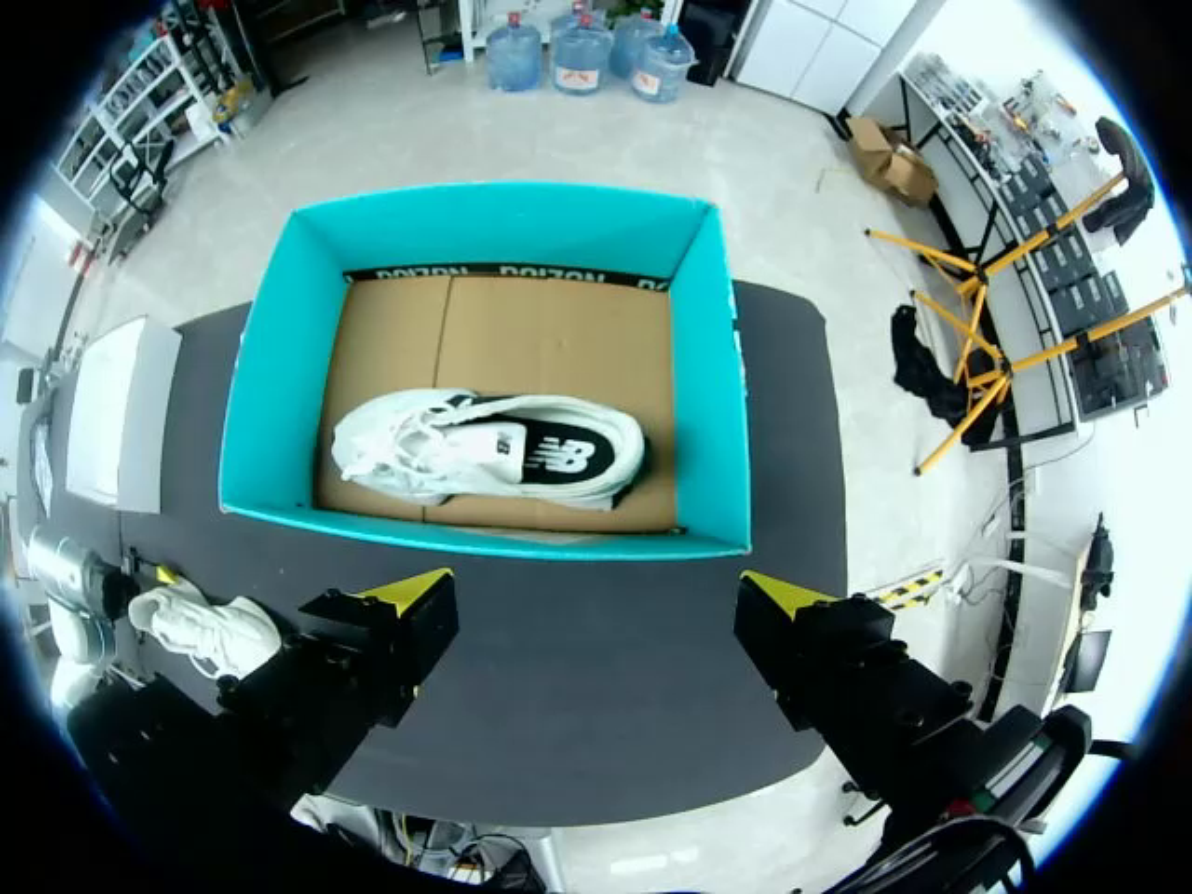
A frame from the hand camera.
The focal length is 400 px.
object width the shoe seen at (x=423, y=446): 0.076 m
